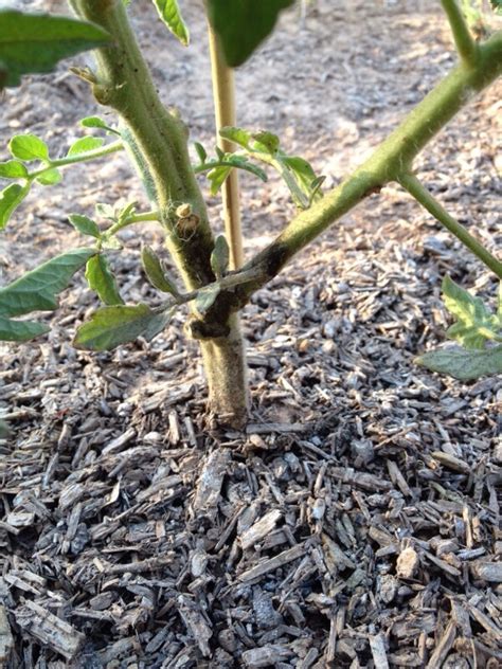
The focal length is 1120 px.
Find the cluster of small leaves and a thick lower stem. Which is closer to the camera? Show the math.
Cluster of small leaves: at (280, 162), depth ≈ 53.9 cm
Thick lower stem: at (227, 376), depth ≈ 60.7 cm
Depths: 53.9 < 60.7
Closer: cluster of small leaves
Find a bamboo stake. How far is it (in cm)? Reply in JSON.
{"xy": [227, 120], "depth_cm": 60.5}
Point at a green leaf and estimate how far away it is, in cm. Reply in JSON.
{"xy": [120, 326], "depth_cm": 49.2}
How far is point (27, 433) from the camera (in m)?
0.650
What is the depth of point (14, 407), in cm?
66.6
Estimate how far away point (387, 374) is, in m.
0.686
